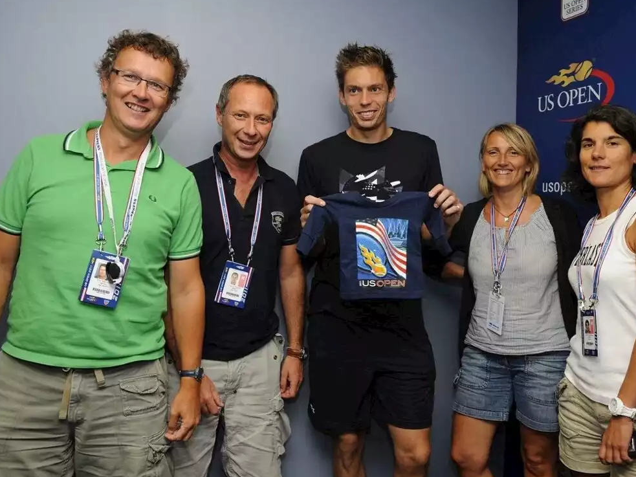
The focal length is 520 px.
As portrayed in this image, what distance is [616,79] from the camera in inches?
91.4

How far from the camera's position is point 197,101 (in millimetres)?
2388

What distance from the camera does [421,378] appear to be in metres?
2.15

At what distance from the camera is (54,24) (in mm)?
2182

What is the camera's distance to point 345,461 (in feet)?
7.66

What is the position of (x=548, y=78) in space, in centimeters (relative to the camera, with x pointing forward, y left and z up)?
(275, -125, 87)

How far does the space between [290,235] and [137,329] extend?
752 mm

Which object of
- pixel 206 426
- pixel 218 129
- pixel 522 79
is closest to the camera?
pixel 206 426

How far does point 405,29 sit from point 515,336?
168cm

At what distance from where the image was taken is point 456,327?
9.41 ft

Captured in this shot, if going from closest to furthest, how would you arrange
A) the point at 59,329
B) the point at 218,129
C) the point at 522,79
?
1. the point at 59,329
2. the point at 218,129
3. the point at 522,79

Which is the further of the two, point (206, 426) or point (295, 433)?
point (295, 433)

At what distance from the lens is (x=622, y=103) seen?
2296 millimetres

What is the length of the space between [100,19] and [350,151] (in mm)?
1193

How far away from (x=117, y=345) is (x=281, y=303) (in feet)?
3.05

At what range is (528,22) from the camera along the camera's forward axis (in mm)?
2886

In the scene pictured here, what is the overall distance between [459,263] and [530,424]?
0.77m

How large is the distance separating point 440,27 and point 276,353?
194 centimetres

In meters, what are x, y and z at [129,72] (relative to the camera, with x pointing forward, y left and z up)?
(1.69, 0.60, 0.53)

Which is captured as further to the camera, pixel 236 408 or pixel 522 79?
pixel 522 79

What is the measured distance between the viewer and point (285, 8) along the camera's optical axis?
2.50 metres

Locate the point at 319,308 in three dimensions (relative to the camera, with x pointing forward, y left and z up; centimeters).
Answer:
(223, -1, -30)

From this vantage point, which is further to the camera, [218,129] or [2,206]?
[218,129]
